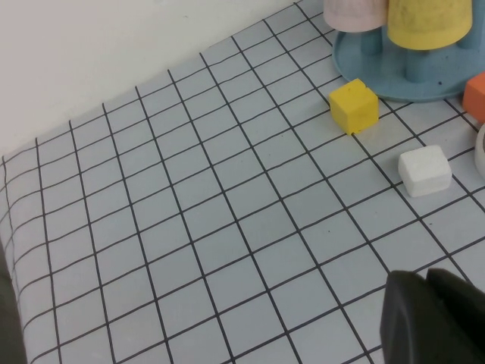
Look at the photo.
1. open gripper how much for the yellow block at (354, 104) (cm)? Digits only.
4.9
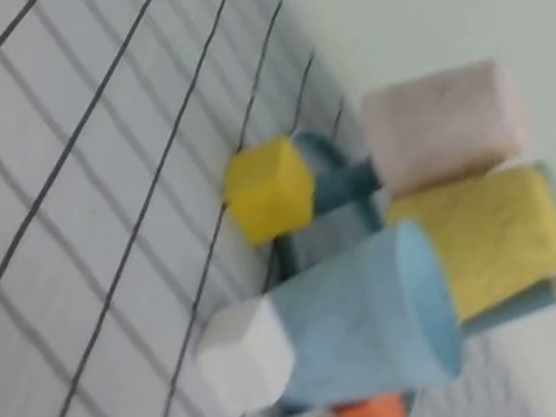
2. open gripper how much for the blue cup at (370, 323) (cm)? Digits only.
8.6
